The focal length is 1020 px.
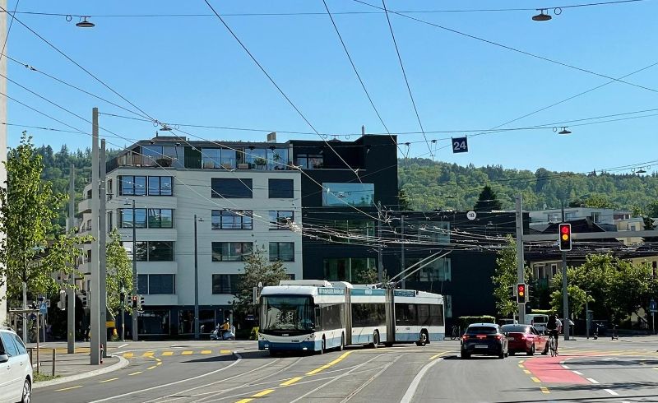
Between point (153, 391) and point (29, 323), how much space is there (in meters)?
51.6

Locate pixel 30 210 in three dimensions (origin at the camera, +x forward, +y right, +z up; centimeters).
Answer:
(3425, -1008, -32)

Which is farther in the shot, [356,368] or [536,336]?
[536,336]

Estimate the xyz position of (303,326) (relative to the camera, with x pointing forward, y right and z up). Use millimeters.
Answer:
(43781, -1117, -5408)

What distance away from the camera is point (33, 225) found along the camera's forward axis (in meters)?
34.1

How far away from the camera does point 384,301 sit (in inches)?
2142

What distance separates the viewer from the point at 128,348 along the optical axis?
194ft

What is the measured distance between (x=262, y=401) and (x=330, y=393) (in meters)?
2.58

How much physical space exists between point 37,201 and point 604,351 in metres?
28.6

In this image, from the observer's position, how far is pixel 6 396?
1906 centimetres

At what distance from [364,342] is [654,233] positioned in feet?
57.9

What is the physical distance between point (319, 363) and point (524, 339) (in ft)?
36.4

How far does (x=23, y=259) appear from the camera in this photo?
34.4m

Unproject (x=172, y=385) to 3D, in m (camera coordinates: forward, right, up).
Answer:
(27.27, -4.21, -4.94)

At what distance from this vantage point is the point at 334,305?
47438mm

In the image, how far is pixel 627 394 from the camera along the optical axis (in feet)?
71.6

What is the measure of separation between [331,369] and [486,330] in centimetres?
963

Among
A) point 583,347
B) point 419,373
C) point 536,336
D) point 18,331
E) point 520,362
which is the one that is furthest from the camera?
point 18,331

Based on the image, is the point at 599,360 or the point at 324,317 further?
the point at 324,317

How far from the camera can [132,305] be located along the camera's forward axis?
69250 millimetres

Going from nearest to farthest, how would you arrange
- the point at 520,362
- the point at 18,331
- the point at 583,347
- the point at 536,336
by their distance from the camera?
the point at 520,362 → the point at 536,336 → the point at 583,347 → the point at 18,331

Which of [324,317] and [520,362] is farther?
[324,317]

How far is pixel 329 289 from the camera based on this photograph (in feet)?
155
